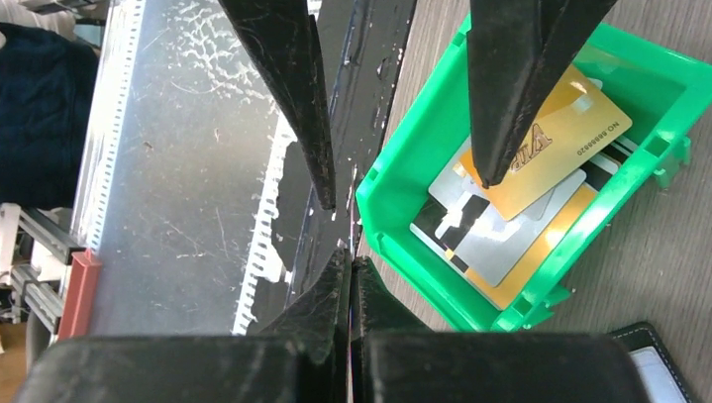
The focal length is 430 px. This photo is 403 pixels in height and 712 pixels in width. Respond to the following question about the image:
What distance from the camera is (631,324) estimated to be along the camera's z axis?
0.236m

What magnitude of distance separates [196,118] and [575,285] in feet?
1.438

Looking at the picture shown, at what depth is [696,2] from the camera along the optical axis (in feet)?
0.764

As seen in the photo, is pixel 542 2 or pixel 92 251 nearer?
pixel 542 2

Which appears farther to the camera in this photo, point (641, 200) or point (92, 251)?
point (92, 251)

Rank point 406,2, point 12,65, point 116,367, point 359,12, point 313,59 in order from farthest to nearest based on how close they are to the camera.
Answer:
point 12,65, point 359,12, point 406,2, point 313,59, point 116,367

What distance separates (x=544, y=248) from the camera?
24.4 centimetres

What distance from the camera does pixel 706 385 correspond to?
0.214 m

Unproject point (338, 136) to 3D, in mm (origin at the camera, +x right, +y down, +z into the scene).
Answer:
(-16, -57, 380)

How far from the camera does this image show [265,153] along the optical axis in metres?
0.431

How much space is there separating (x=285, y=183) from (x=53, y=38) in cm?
77.2

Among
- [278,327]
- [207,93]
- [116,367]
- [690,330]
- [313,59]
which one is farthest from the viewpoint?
[207,93]

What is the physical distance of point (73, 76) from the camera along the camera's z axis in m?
0.859

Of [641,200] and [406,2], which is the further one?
[406,2]

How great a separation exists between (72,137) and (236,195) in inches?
24.64

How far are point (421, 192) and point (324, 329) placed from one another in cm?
22.0

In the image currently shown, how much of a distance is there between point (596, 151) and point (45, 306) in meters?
0.818

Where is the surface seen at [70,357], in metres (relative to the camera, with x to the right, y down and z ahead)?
(-0.023, 0.012, 0.034)

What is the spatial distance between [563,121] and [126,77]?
61.6 centimetres

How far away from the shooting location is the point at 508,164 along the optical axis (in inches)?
6.10

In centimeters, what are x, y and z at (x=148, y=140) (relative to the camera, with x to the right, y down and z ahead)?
(-27.9, -8.2, 57.8)

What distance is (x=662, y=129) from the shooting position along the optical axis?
0.564 feet

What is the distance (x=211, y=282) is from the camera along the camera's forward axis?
0.468m
